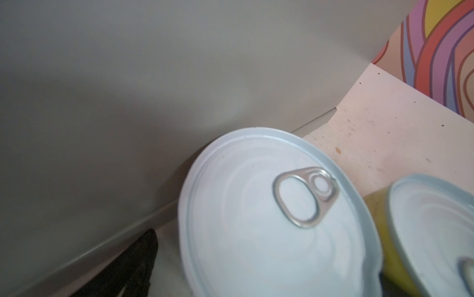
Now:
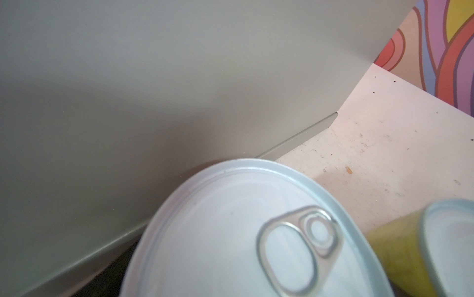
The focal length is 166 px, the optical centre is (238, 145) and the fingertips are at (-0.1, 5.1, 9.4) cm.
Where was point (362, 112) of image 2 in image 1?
[350, 101]
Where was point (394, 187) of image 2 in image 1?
[376, 164]
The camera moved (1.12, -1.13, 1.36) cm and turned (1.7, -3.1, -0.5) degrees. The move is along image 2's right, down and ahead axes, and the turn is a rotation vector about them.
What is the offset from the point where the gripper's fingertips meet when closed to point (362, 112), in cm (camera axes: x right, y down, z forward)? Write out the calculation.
In image 1: (350, 101)
Lens distortion: small
Without the rotation = (350, 101) rotated by (-1.7, 3.1, 0.5) degrees = (363, 106)
Shift in y = 106 - 112 = -6 px, too small to triangulate
Depth ≈ 23.0 cm
Right of the camera ≈ 17.2 cm
Down from the camera ≈ -4.3 cm
From the fingertips = (right, down, depth) - fingertips = (17.2, -4.3, 23.0) - (-0.1, 5.1, 9.4) = (17.3, -9.4, 13.6) cm
Between the fingers? no
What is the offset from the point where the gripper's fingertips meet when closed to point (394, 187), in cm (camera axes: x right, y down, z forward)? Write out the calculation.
In image 1: (376, 164)
Lens distortion: small, but non-square pixels can throw off triangulation
Depth ≈ 15.7 cm
Right of the camera ≈ 14.8 cm
Down from the camera ≈ 3.7 cm
From the fingertips = (right, down, depth) - fingertips = (14.8, 3.7, 15.7) - (-0.1, 5.1, 9.4) = (14.9, -1.4, 6.3) cm
Between the fingers? no
